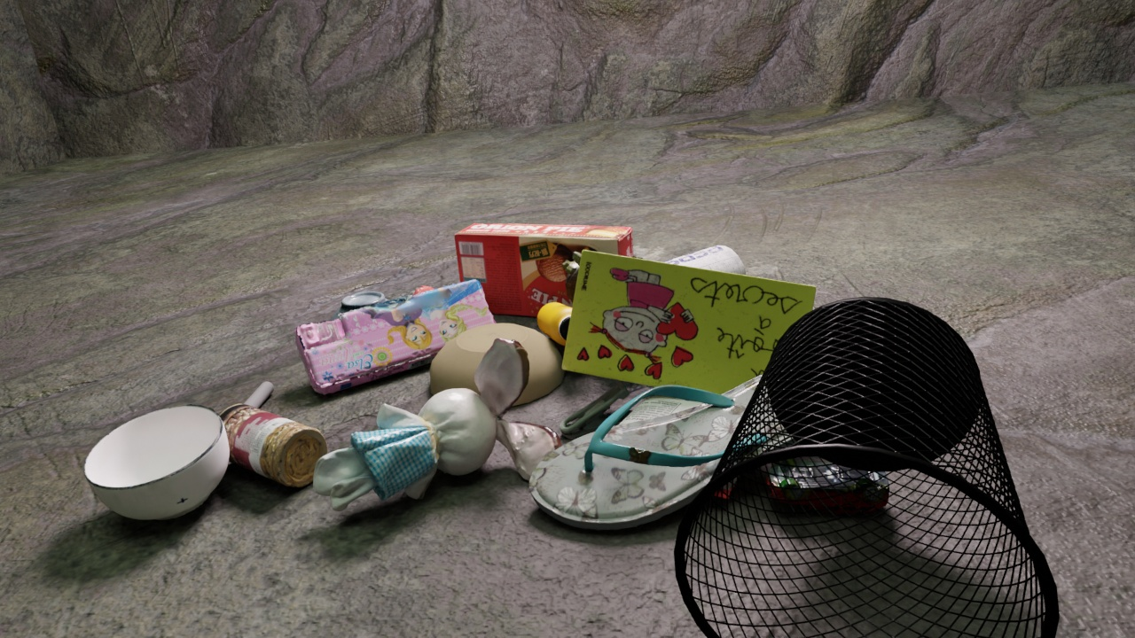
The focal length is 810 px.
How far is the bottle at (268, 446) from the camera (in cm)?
75.5
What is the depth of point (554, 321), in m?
0.918
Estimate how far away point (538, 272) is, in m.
1.048
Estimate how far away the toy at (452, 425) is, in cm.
71.4
